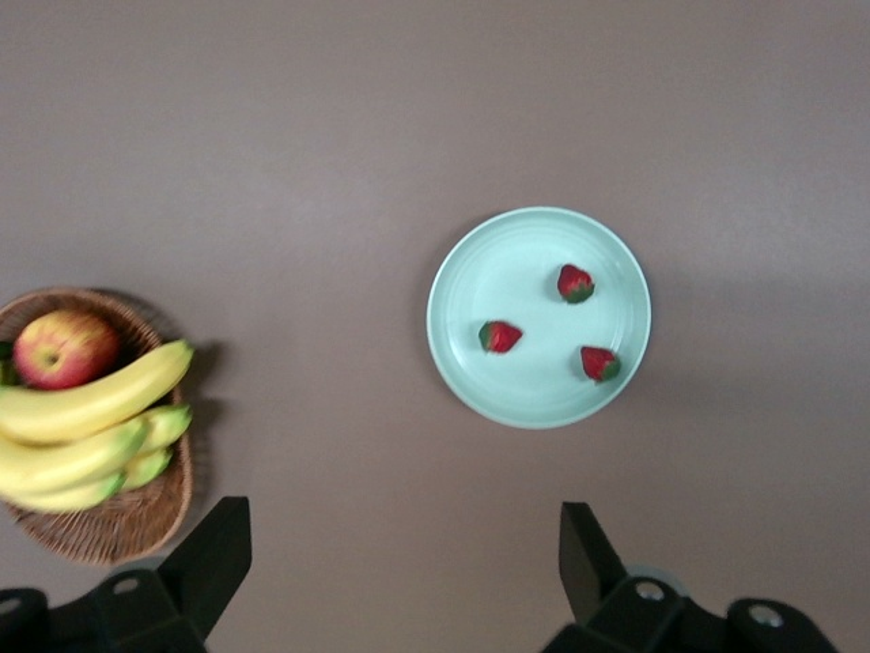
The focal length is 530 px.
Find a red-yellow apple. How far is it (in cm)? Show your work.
Position in the image: (61, 346)
Edges: (57, 310), (75, 387)
Size in pixels = √((75 - 57)² + (387 - 310)²) = 79 px
True size ≈ 6.9 cm
Depth = focal length × true size / size in pixels = 530 × 6.9 / 79 = 46.3 cm
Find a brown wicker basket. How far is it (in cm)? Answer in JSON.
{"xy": [131, 510], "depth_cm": 54.2}
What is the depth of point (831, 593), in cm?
52.5
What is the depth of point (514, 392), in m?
0.499
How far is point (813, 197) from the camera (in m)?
0.466
